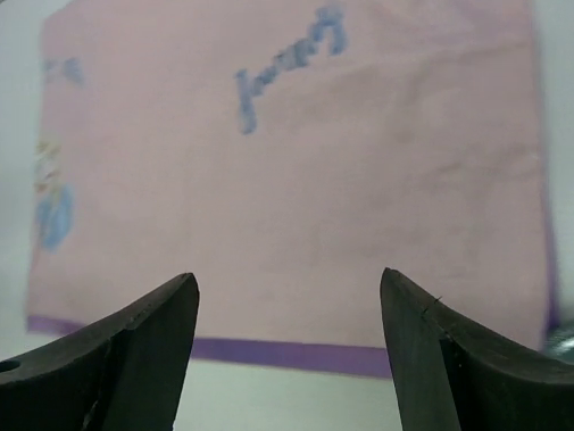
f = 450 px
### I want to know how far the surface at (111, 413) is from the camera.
8.4 cm

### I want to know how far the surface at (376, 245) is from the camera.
31.2 cm

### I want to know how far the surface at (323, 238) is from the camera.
33.6 cm

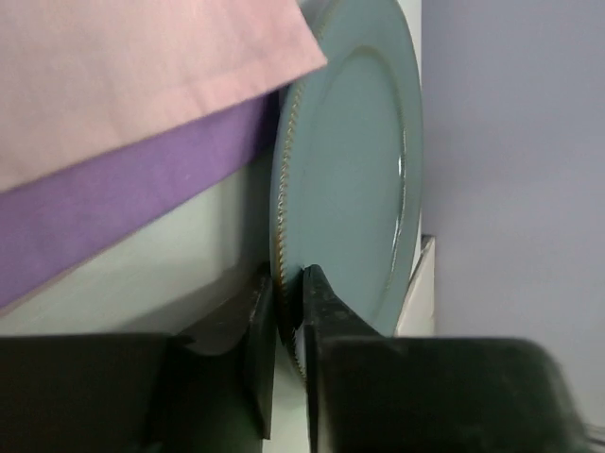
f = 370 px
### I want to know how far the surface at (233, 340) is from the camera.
7.6 cm

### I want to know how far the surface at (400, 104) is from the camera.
23.8 cm

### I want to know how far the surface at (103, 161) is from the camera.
7.9 cm

